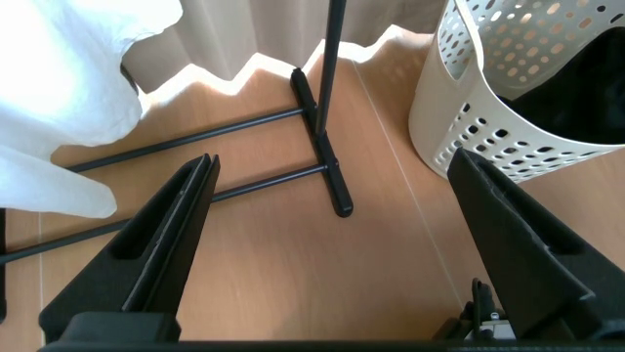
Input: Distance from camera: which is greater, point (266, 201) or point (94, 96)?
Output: Point (266, 201), it's more distant.
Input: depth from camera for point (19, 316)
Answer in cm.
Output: That's 64.1 centimeters.
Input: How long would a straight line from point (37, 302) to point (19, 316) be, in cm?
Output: roughly 3.8 centimeters
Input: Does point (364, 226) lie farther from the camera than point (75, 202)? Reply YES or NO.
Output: YES
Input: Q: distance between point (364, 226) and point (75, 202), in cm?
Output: Close to 53.2 centimeters.
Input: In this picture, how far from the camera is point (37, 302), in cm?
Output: It's roughly 65.2 centimeters from the lens.
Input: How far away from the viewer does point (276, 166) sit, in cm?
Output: The depth is 76.3 centimeters.
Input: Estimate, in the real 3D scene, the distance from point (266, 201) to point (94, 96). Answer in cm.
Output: Just about 41.5 centimeters.
